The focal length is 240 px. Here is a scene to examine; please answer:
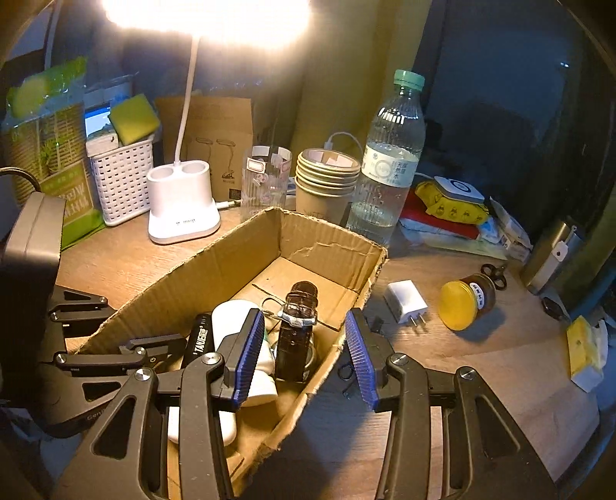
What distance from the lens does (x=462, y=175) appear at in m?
0.487

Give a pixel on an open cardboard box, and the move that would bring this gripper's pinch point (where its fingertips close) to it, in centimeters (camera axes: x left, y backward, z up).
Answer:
(239, 246), offset (6.2, -8.8, 4.1)

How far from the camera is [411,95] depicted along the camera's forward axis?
0.186 meters

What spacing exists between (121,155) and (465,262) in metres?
0.542

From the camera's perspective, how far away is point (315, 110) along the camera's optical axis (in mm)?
358

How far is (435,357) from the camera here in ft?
0.661

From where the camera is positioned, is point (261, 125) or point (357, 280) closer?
point (357, 280)

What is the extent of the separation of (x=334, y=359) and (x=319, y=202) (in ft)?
0.591

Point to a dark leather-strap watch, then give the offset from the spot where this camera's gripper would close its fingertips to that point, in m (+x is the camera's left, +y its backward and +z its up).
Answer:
(296, 331), offset (0.006, -0.014, -0.014)

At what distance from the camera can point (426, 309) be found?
0.228 meters

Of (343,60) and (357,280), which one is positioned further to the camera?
(343,60)

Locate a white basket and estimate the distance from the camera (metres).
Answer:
(121, 180), 0.248 metres

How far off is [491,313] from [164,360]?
0.392 metres

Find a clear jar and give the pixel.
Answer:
(265, 180)

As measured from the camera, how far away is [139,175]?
0.884ft

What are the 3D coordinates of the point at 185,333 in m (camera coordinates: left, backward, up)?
(0.105, -0.184, -0.073)

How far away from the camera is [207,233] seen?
0.291m

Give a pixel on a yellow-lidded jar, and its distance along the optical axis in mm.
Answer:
[462,304], 207 mm

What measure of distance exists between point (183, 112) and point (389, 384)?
0.320 metres

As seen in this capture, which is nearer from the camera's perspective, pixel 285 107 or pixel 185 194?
pixel 185 194

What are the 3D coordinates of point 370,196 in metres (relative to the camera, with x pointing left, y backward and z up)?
(-0.074, -0.256, 0.062)

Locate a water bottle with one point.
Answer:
(388, 165)

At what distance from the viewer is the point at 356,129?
14.43 inches
